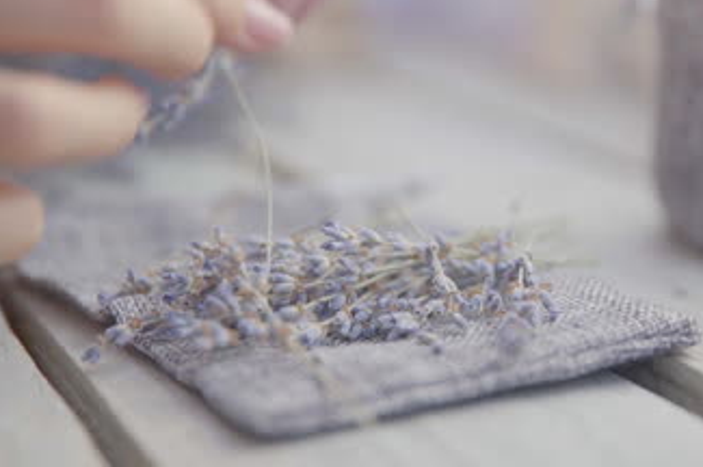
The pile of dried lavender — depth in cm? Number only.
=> 24.8
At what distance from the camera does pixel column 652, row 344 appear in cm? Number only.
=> 24.5
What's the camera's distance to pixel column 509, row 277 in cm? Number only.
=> 25.7
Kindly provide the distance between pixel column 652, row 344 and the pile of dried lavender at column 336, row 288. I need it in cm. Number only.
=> 5.4
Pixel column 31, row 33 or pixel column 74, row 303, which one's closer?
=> pixel column 31, row 33
